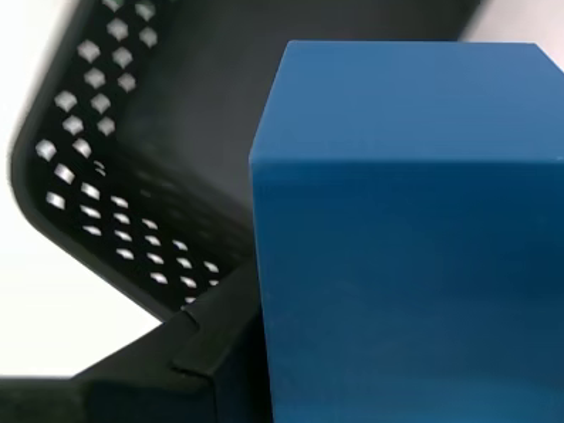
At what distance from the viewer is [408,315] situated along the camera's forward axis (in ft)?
0.211

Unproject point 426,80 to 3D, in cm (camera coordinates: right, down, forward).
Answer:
(2.0, -1.8, 7.3)

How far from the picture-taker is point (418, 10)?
0.705ft

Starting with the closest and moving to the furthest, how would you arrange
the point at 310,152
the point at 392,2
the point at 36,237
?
the point at 310,152 → the point at 392,2 → the point at 36,237

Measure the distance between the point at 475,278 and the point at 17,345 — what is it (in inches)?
12.60

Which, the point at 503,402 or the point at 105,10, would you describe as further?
the point at 105,10

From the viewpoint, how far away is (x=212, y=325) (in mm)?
72

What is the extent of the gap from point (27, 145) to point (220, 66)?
0.085 meters

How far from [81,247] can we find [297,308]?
0.601 feet

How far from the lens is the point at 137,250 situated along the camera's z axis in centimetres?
24.2

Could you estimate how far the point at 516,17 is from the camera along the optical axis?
0.204 m

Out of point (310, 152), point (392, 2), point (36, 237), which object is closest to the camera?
point (310, 152)

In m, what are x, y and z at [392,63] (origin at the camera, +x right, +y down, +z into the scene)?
(0.017, -0.022, 0.080)

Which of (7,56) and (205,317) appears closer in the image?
(205,317)

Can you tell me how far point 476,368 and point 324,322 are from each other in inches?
0.80

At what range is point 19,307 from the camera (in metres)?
0.321

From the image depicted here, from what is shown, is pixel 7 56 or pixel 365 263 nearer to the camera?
pixel 365 263

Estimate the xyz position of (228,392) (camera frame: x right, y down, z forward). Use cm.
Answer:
(-0.6, 2.0, 6.4)

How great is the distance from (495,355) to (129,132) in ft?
0.771

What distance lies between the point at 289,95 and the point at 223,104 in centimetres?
18.8

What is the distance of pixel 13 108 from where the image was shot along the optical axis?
0.298 metres

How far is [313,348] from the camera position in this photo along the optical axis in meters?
0.069

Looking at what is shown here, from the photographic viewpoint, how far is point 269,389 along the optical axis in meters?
0.081
